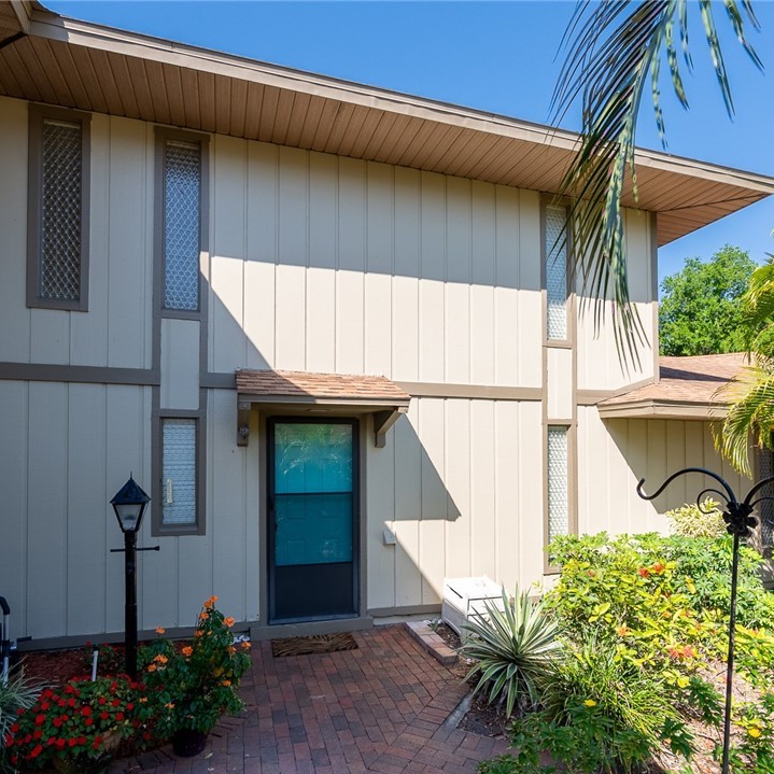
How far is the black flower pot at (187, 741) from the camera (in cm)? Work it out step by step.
Edge pixels: (171, 743), (207, 743)
Real span ≈ 22.3 cm
Span in the image = 207 - 171 = 36 px
Focal length ≈ 600 px
Distance from the camera = focal length × real span / span in the image = 600 × 22.3 / 36 = 371.7 cm
